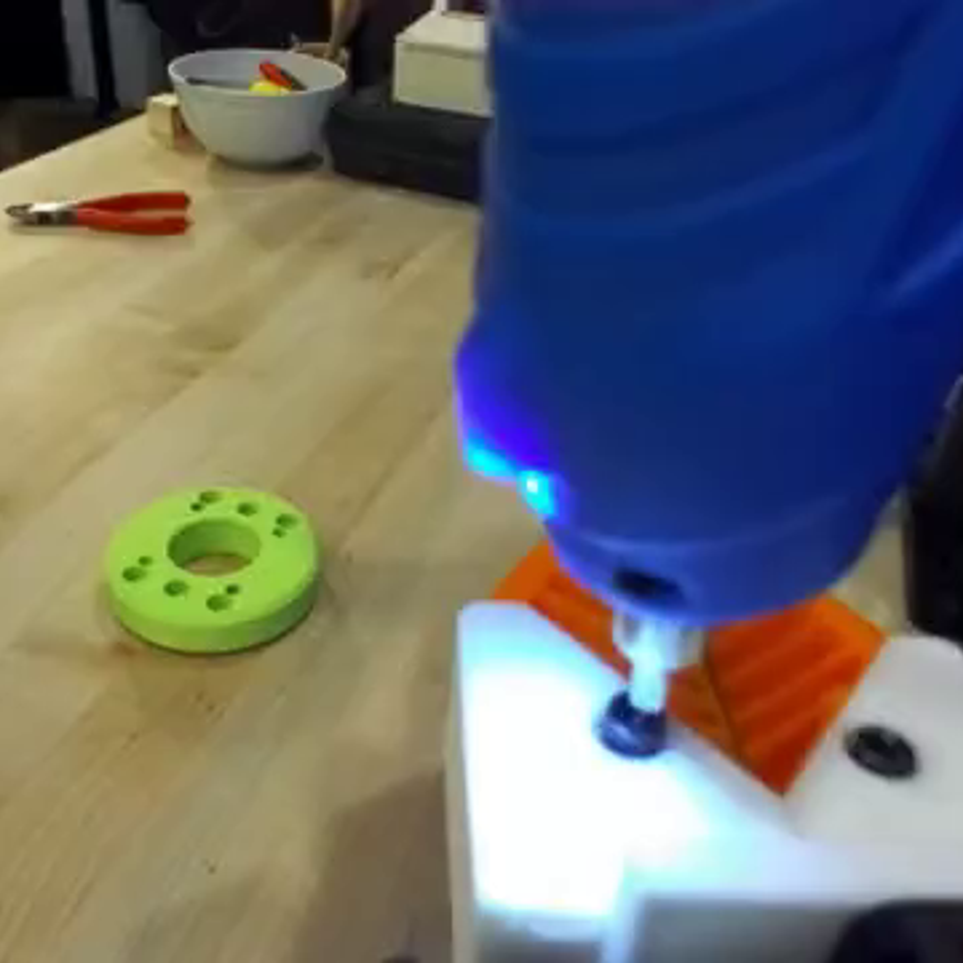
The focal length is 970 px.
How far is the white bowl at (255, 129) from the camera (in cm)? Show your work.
Actual size ~ 12.0 cm
Edge pixels: (183, 107), (327, 107)
Size in the image = 327 - 183 = 144 px
Depth = focal length * actual size / size in the image = 970 * 12.0 / 144 = 80.8 cm
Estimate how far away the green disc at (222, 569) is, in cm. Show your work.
Actual size ~ 8.4 cm
Edge pixels: (105, 569), (316, 569)
Size in the image = 316 - 105 = 211 px
Depth = focal length * actual size / size in the image = 970 * 8.4 / 211 = 38.6 cm
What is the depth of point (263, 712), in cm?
36.2
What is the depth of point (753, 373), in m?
0.103
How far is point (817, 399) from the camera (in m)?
0.104
